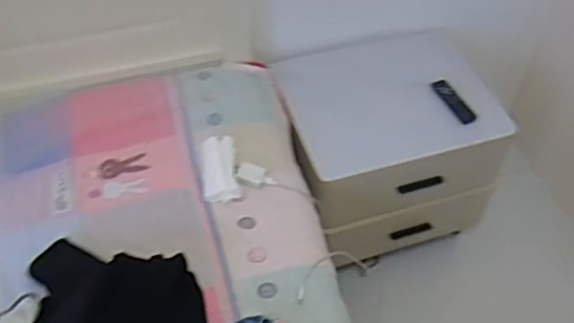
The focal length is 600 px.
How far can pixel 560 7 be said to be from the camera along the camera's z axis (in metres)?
1.50

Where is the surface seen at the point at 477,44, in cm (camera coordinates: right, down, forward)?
(52.9, -32.4, 165.6)

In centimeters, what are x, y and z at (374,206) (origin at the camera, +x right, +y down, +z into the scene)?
(21.4, 10.9, 146.5)

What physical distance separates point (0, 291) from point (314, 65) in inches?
34.46

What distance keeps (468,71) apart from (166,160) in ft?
2.70

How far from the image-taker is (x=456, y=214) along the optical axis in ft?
5.28

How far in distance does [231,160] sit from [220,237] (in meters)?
0.18

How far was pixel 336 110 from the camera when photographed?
1.53m

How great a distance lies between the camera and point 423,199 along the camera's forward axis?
1521mm

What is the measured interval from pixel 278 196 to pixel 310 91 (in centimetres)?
40.6

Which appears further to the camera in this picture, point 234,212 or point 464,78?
point 464,78

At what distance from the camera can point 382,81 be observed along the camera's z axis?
5.012ft

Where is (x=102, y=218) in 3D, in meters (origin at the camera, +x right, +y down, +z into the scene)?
(-0.358, 0.111, 1.174)

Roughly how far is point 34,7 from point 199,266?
0.65m

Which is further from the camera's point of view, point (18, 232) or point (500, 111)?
point (500, 111)

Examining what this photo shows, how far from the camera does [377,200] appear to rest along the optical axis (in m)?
1.46

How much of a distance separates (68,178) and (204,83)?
367 millimetres

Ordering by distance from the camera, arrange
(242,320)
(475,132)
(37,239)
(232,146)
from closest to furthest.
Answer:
(242,320) < (37,239) < (232,146) < (475,132)

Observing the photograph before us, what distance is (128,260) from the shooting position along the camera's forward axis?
1.03 m

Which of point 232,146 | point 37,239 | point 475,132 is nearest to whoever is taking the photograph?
point 37,239

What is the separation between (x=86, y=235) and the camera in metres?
1.15

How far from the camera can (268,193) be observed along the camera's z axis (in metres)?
1.21

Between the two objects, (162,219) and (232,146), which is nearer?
(162,219)
